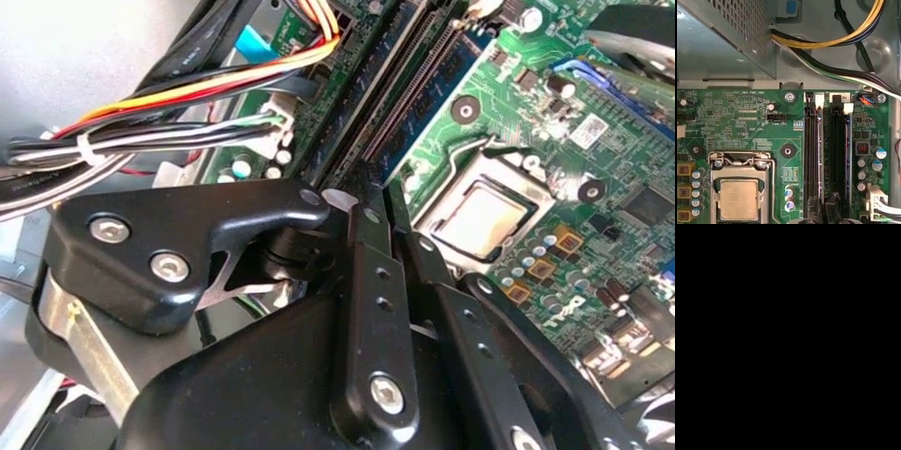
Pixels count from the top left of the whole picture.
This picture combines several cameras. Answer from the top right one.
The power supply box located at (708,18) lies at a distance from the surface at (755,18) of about 62 millimeters.
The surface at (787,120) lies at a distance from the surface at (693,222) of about 115 millimeters.
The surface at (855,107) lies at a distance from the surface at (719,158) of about 116 millimeters.
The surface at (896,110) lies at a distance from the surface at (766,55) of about 116 millimeters.
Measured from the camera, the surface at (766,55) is 164 millimeters away.
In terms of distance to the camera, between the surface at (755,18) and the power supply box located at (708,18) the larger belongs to the surface at (755,18).
